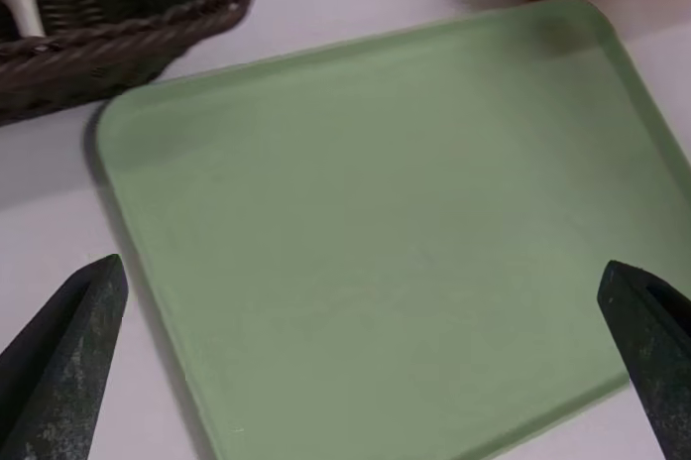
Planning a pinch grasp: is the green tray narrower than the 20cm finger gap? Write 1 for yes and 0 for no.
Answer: 0
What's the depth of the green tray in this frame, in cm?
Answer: Approximately 39.8cm.
